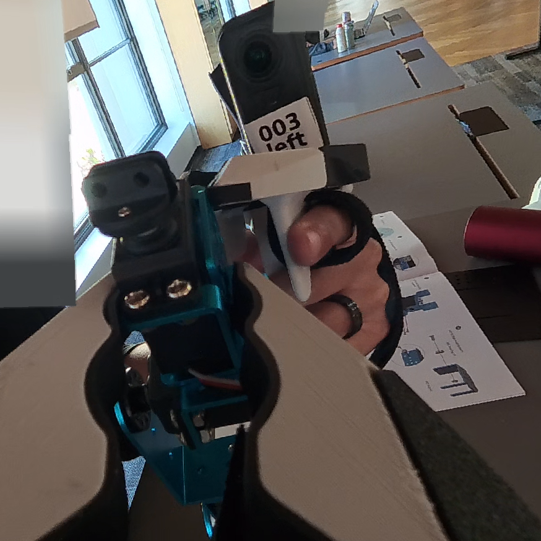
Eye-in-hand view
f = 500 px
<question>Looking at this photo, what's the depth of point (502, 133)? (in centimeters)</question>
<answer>177.8 cm</answer>
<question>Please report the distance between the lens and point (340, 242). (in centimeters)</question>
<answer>23.4 cm</answer>
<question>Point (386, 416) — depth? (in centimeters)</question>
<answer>8.6 cm</answer>
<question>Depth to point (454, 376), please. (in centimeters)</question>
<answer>50.7 cm</answer>
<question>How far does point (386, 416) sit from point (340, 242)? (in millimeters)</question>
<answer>152 mm</answer>
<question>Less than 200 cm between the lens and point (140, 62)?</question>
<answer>nope</answer>
